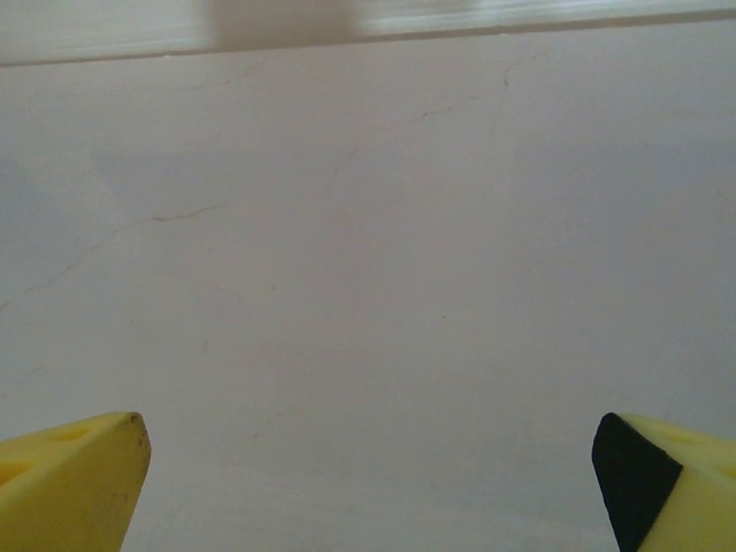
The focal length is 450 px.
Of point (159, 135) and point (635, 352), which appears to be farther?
point (159, 135)

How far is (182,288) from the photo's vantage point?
0.237 m

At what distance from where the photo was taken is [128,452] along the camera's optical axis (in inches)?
3.48

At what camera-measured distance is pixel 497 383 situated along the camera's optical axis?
0.586 feet

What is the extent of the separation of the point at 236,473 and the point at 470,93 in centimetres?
27.9

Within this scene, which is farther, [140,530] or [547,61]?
[547,61]

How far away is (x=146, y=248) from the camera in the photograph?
26.2cm

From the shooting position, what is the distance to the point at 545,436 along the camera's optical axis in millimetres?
163

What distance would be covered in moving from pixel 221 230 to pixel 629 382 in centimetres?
21.7

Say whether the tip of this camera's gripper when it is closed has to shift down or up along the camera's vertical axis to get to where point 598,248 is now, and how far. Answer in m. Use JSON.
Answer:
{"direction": "up", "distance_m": 0.046}

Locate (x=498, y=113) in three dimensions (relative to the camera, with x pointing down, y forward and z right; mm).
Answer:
(-107, 296, 87)

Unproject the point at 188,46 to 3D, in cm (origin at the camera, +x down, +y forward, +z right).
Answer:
(-22.9, 44.8, -17.8)

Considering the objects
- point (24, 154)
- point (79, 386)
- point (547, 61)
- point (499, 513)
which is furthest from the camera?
point (24, 154)

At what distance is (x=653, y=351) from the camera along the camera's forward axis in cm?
17.7

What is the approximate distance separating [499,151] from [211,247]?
17.9 centimetres

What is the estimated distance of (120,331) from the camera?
0.224 m

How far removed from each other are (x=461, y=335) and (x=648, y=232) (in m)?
0.107

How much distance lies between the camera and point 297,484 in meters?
0.165

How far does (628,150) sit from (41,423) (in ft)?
1.077

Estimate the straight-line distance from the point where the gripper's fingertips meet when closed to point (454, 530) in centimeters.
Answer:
7.9

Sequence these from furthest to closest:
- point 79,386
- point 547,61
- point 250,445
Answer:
point 547,61 → point 79,386 → point 250,445

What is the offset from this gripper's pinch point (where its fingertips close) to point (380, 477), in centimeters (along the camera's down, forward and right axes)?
(3.9, 6.8, 0.4)

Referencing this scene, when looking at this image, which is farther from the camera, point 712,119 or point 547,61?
point 547,61

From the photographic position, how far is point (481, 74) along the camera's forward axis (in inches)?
13.05

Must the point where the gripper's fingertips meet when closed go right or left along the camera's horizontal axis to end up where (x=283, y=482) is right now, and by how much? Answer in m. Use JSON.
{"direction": "left", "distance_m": 0.032}

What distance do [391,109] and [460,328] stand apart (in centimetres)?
18.7

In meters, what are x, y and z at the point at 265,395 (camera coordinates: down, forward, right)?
(0.050, 0.190, -0.042)
